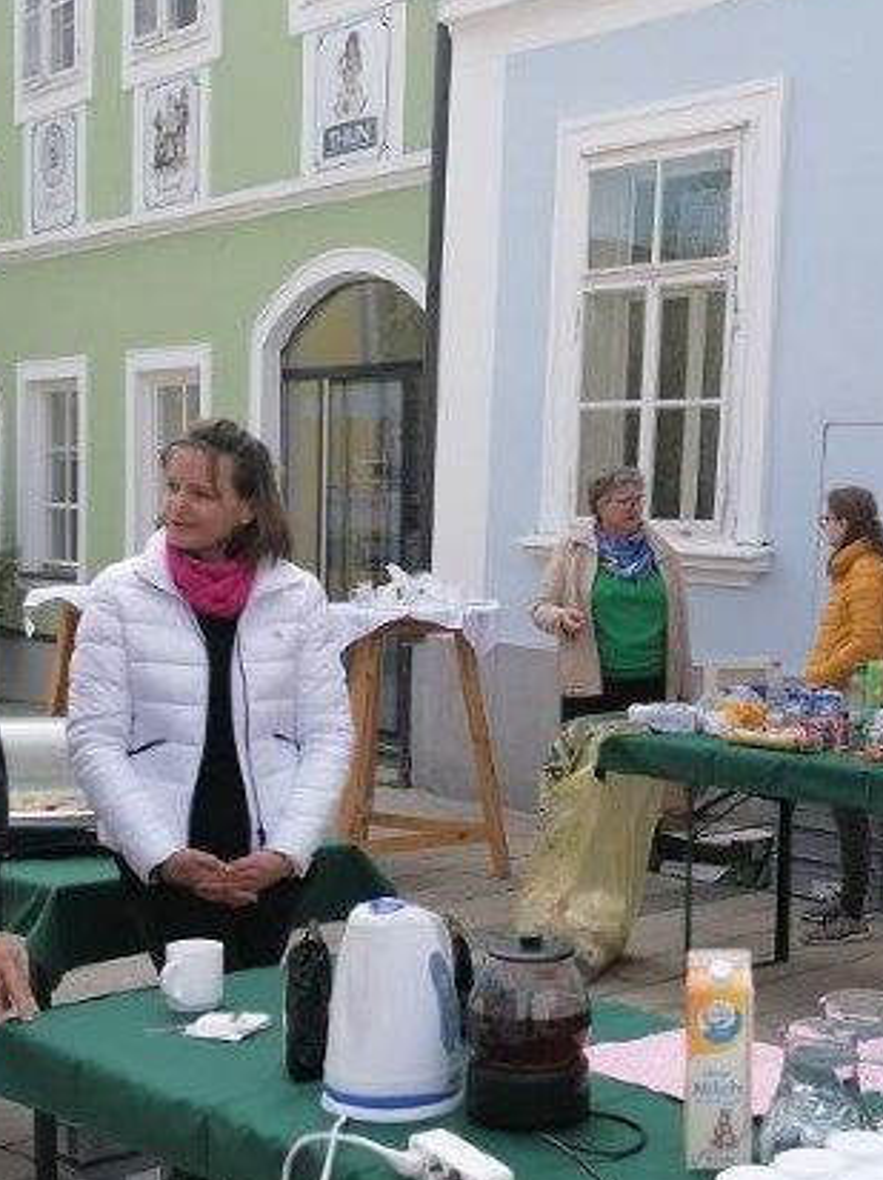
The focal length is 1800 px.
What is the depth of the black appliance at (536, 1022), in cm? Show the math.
Edge pixels: (531, 935), (526, 1134)
Actual size ≈ 22.5 cm
Apparent size = √((531 − 526)² + (1134 − 935)²) = 199 px
Distance from the camera = focal length × actual size ÷ apparent size = 1800 × 22.5 ÷ 199 = 203.5 cm
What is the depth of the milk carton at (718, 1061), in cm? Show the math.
Edge pixels: (719, 949), (718, 1172)
Actual size ≈ 23.3 cm
Apparent size = √((719 − 718)² + (1172 − 949)²) = 223 px
Distance from the camera = focal length × actual size ÷ apparent size = 1800 × 23.3 ÷ 223 = 188.1 cm
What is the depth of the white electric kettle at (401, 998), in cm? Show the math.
Edge pixels: (405, 901), (389, 1125)
Actual size ≈ 25.7 cm
Apparent size = √((405 − 389)² + (1125 − 901)²) = 225 px
Distance from the camera = focal length × actual size ÷ apparent size = 1800 × 25.7 ÷ 225 = 205.6 cm
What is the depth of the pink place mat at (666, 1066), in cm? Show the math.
Edge pixels: (587, 1049), (779, 1084)
Actual size ≈ 24.6 cm
Apparent size = √((779 − 587)² + (1084 − 1049)²) = 195 px
Distance from the camera = focal length × actual size ÷ apparent size = 1800 × 24.6 ÷ 195 = 227.1 cm
